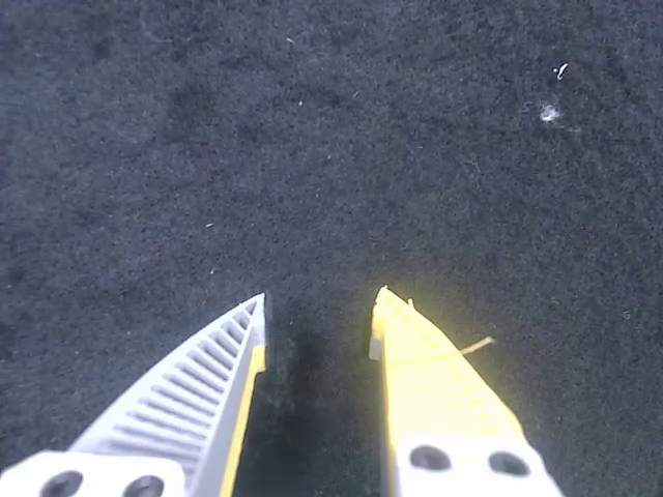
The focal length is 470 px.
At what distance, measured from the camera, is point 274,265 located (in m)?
0.153

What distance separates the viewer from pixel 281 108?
154mm

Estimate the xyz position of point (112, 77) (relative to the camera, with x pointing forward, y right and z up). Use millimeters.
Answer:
(139, -64, 51)

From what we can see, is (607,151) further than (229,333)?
Yes

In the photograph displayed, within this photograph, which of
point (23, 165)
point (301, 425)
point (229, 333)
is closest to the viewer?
point (229, 333)

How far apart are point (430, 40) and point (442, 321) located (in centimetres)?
10.2

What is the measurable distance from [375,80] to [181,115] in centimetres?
6.7

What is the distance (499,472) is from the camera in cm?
7.6

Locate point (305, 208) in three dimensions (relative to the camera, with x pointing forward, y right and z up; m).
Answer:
(0.156, -0.008, 0.013)

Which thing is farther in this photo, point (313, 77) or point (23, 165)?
point (313, 77)

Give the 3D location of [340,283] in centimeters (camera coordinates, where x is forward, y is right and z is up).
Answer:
(15.9, 0.3, -1.2)

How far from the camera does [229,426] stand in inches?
3.53

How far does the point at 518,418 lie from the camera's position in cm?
17.8

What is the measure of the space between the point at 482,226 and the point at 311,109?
76 millimetres

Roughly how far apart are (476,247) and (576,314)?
52mm

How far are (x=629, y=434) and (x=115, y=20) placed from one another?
24.1 cm

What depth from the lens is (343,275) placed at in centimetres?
16.0

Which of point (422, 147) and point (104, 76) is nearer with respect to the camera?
point (104, 76)

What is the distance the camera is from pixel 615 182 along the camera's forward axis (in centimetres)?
19.2

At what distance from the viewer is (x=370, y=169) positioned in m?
0.163

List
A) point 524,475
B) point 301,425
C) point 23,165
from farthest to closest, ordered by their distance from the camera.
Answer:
1. point 301,425
2. point 23,165
3. point 524,475

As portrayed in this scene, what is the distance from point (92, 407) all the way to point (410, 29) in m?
0.162

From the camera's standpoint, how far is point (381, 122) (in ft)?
0.539
